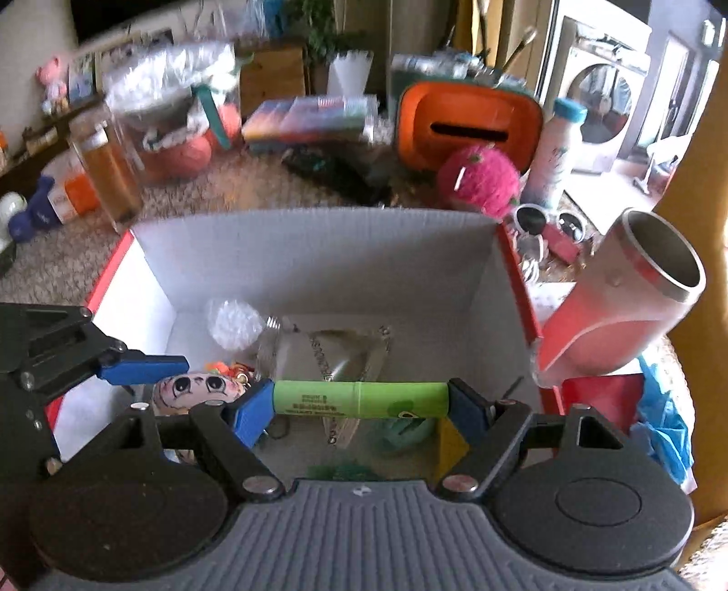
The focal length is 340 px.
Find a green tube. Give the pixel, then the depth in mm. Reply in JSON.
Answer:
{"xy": [360, 398], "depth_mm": 142}

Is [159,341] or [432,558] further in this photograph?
[159,341]

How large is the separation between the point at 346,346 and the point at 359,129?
368 millimetres

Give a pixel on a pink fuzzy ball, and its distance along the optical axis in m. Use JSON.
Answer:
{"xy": [478, 182], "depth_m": 0.343}

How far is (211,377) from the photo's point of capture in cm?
17.7

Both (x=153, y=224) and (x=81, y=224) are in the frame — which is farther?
(x=81, y=224)

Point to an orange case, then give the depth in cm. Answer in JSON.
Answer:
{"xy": [469, 127], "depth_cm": 37.2}

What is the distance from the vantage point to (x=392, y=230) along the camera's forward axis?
233 millimetres

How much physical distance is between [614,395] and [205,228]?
14.21 inches

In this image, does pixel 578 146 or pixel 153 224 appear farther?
pixel 578 146

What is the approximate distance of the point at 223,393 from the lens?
172 mm

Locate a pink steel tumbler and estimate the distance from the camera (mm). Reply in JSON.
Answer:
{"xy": [624, 309], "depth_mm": 180}

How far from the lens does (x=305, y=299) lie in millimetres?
290

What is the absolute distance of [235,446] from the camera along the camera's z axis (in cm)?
6.7

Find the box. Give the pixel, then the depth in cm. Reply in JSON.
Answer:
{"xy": [319, 259], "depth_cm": 25.5}

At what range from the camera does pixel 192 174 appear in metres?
0.46

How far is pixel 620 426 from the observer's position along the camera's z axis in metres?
0.21

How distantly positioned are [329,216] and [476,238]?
106 mm

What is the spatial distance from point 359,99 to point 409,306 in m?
0.42

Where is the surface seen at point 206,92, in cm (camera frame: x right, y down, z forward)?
(-20.0, -27.3, 34.4)

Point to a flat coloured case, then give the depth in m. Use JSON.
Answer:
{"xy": [310, 118], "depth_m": 0.475}

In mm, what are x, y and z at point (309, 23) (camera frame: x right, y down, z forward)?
(-262, -1406, 1261)

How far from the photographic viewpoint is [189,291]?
0.28 metres
